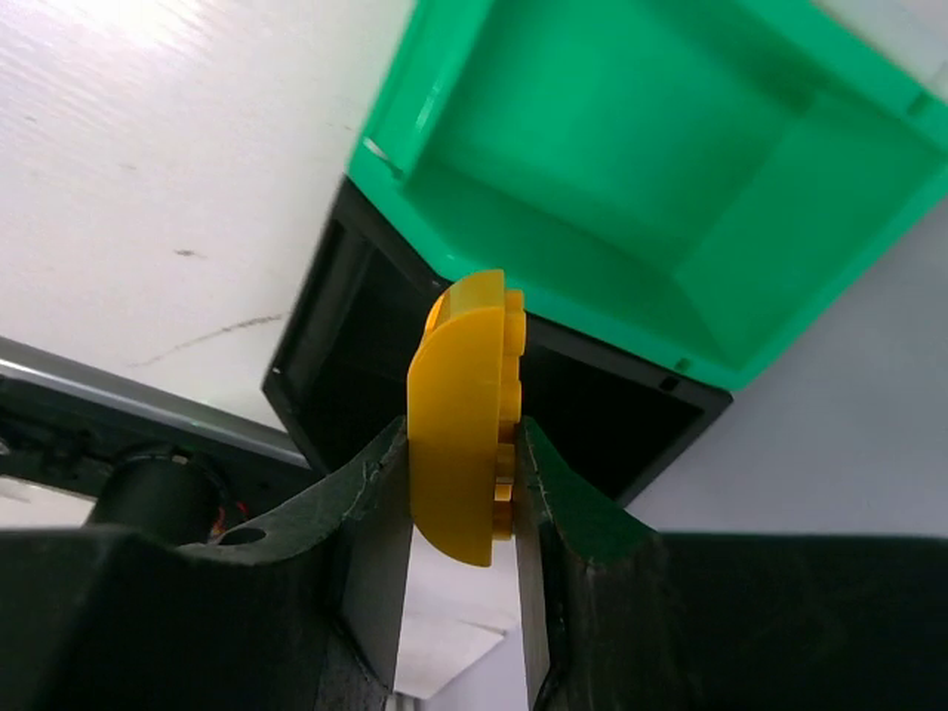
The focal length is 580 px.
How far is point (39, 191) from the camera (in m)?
0.247
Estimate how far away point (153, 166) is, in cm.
24.4
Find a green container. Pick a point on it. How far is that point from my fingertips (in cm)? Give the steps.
Where the fingertips would meet: pixel (464, 425), depth ≈ 14.9 cm
Green container: pixel (683, 171), depth ≈ 26.2 cm
Forward = object depth - fingertip depth = 26.2 - 14.9 = 11.3 cm
Right of the fingertips ≈ 9.5 cm
Down from the fingertips ≈ -10.0 cm
Total distance = √(forward² + right² + down²) = √(11.3² + 9.5² + (-10.0)²) = 17.8 cm
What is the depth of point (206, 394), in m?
0.323
